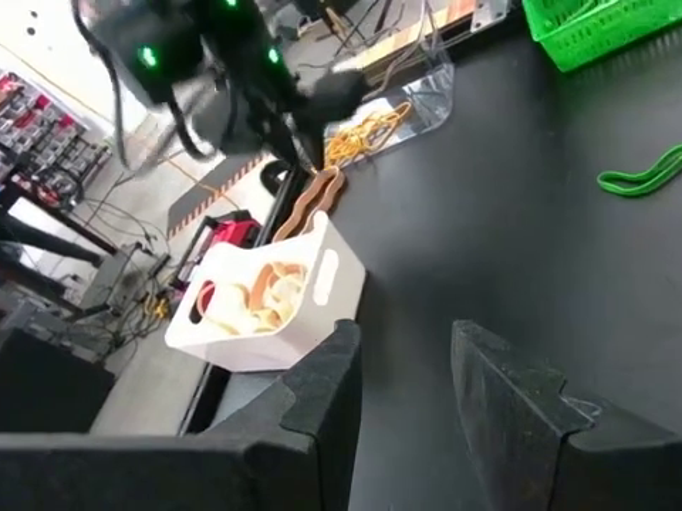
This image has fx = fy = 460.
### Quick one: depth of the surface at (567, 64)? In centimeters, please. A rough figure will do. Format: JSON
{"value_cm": 47}

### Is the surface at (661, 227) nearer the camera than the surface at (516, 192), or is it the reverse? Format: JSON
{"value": "surface at (661, 227)"}

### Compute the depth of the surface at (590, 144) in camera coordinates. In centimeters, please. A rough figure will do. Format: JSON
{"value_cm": 40}

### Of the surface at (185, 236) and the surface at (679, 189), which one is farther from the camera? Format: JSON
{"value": "surface at (185, 236)"}

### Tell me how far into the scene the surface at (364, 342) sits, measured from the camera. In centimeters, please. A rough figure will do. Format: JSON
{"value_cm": 43}

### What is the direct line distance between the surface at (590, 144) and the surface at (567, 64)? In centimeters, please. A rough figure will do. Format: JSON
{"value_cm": 13}

